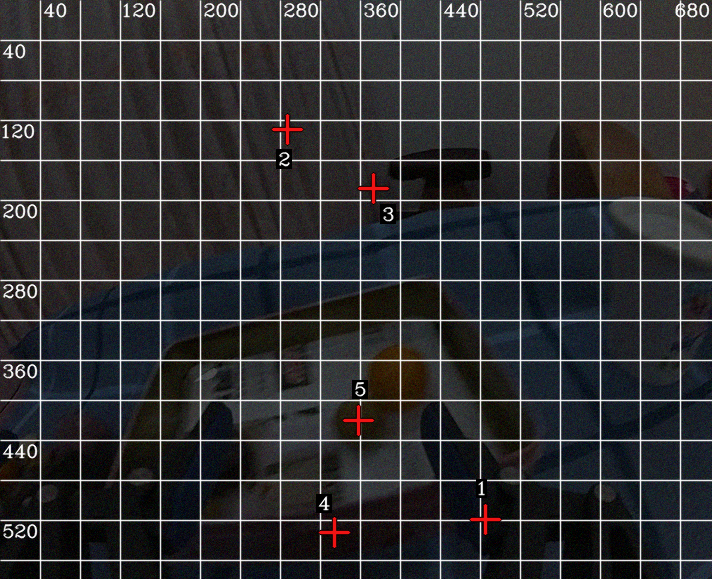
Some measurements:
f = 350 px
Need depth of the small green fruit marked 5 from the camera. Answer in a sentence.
The distance from the camera to the small green fruit marked 5 is 0.17 m.

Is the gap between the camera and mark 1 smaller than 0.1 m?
Yes.

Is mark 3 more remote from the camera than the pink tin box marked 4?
Yes.

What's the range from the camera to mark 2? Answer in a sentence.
Mark 2 lies at roughly 1.59 m from the camera.

